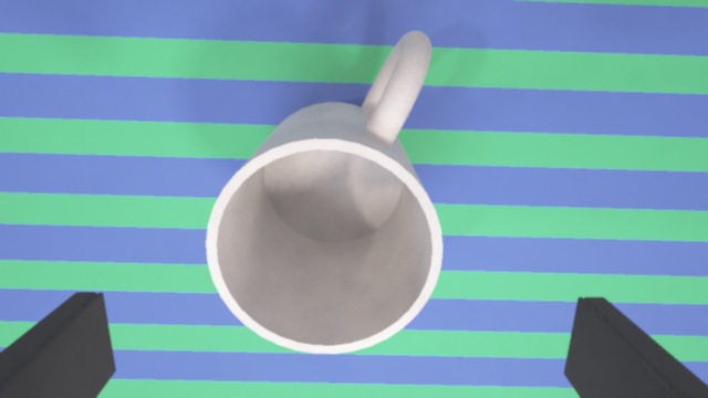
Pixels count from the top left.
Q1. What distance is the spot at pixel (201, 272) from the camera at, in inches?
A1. 9.4 inches.

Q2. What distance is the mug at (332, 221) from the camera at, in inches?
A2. 8.8 inches.

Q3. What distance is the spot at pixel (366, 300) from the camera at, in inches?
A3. 6.8 inches.

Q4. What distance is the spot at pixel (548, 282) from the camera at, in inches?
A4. 9.5 inches.

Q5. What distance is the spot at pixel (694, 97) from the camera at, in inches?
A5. 8.3 inches.

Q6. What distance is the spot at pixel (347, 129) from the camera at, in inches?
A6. 5.8 inches.

